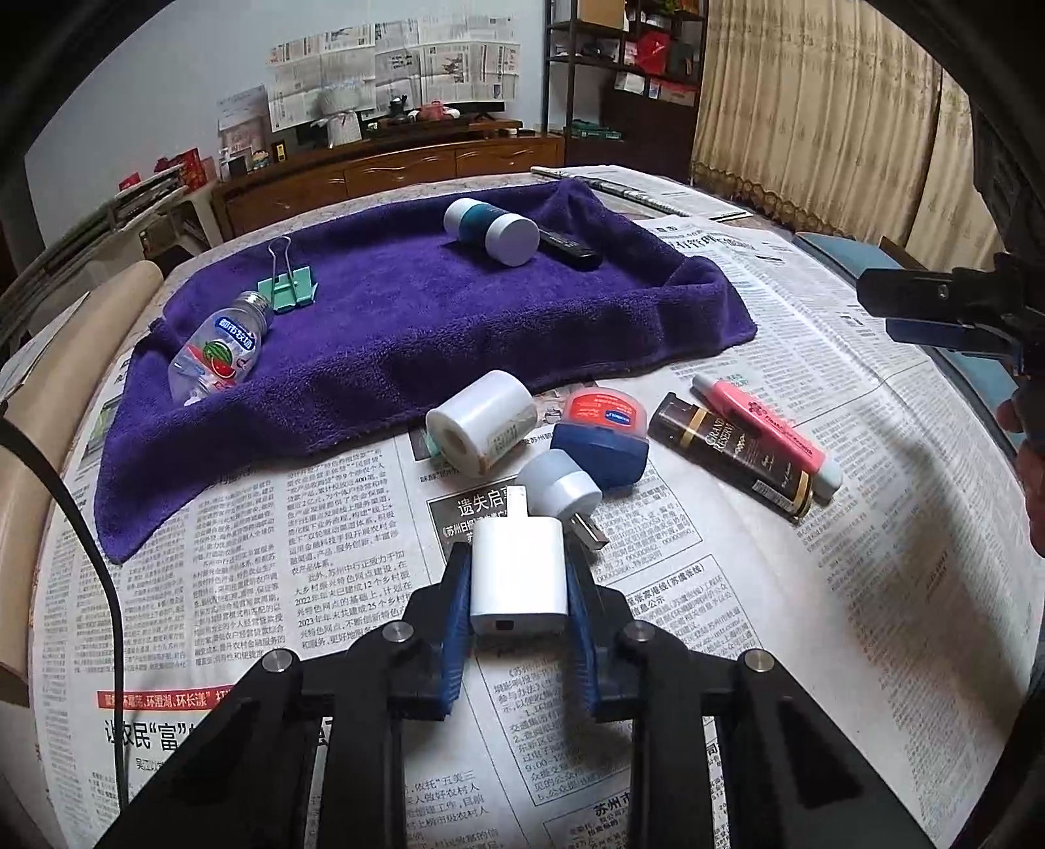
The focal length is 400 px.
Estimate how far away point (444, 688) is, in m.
0.065
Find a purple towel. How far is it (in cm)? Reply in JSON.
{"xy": [411, 313], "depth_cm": 21.6}
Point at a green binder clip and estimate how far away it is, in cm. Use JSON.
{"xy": [288, 290], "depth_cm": 22.5}
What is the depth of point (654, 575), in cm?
12.6
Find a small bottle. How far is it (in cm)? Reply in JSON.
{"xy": [219, 354], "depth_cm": 16.1}
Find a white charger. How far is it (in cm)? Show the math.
Location: (516, 549)
Opposite edges: (472, 560), (564, 560)
Size in pixels = 564 − 472 = 92 px
Physical size ≈ 2.4 cm
Depth = focal length × physical size ÷ size in pixels = 400 × 2.4 ÷ 92 = 10.4 cm
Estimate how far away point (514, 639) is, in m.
0.114
